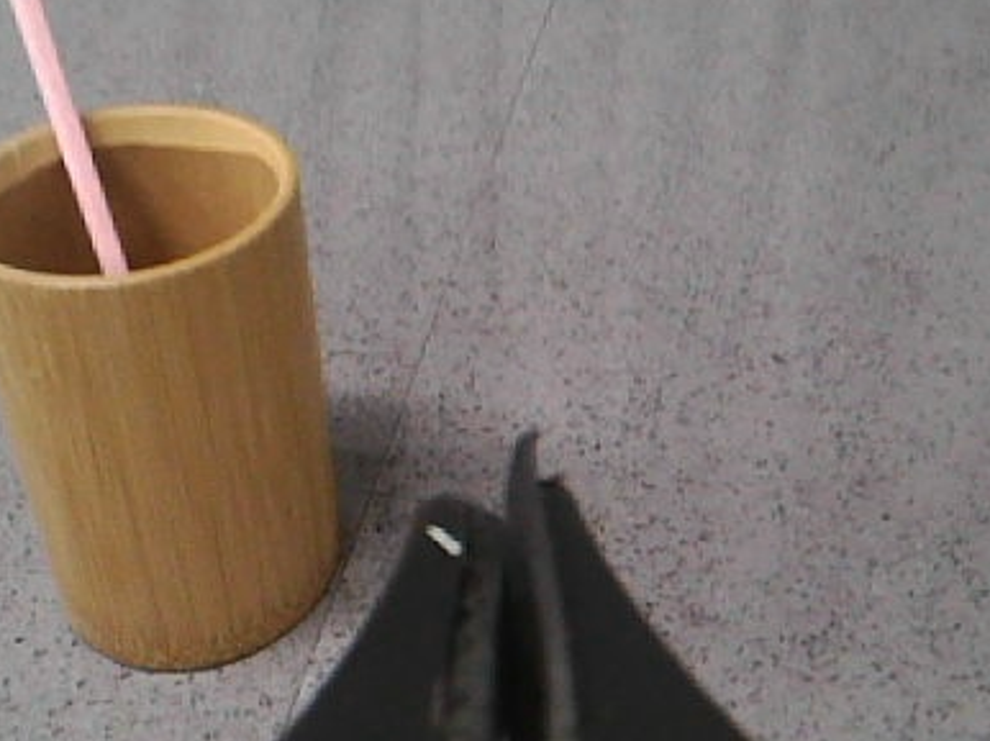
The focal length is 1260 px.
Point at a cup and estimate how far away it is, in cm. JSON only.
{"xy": [160, 388], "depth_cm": 28.7}
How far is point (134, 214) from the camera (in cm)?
34.3
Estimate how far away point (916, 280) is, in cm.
47.5
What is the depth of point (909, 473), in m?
0.395
